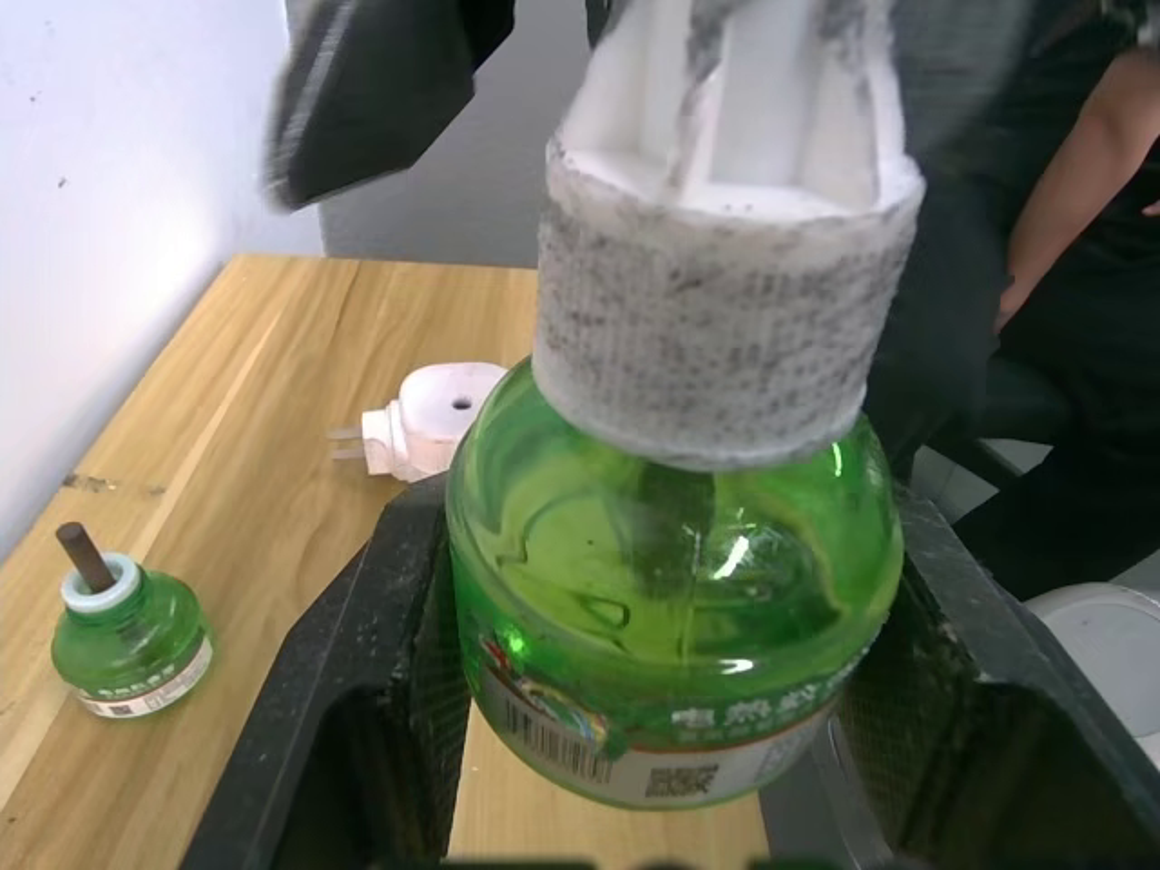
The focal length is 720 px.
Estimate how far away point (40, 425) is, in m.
0.316
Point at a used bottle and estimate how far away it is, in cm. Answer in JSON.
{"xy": [125, 635], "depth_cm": 23.6}
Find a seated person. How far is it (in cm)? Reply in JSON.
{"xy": [1070, 272], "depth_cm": 81.3}
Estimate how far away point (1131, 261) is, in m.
0.786
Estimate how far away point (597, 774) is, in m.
0.064
